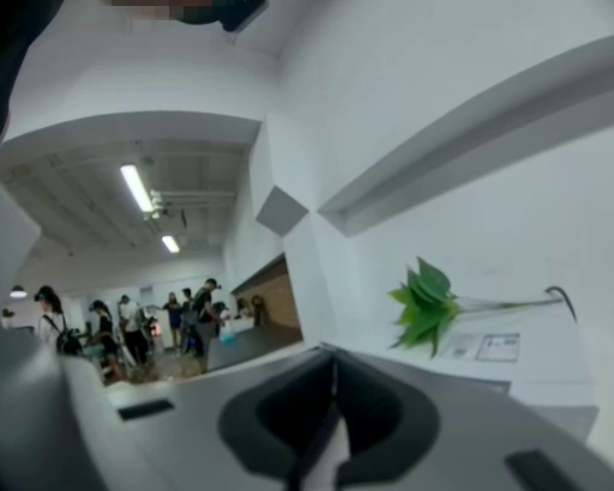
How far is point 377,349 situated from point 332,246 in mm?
620

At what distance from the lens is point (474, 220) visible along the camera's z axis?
403mm

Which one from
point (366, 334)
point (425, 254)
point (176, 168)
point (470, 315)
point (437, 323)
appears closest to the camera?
point (437, 323)

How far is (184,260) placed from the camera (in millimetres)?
5709

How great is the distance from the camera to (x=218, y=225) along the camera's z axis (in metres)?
4.75

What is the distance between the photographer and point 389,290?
696 mm

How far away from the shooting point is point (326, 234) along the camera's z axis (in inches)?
33.27

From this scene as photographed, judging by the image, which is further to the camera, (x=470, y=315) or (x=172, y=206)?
(x=172, y=206)

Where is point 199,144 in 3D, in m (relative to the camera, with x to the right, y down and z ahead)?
(-1.541, -1.443, 2.289)

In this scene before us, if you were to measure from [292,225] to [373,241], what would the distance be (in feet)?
1.54

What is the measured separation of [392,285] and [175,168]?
11.242ft

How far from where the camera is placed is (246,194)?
236.8 centimetres

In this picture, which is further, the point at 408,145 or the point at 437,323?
the point at 408,145

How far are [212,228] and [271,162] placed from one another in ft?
15.18

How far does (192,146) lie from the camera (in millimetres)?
2258

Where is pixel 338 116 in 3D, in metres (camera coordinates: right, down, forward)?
(0.117, -0.543, 0.674)

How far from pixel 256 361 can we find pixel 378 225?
1.09 meters

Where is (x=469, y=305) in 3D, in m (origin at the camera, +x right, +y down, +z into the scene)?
(0.251, 0.091, 0.204)

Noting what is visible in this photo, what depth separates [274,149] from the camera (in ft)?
2.85

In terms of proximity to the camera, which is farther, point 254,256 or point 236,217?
point 236,217

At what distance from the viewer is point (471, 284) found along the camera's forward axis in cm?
41.1

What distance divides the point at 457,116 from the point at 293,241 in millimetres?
909

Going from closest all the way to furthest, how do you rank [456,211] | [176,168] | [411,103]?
[411,103] < [456,211] < [176,168]
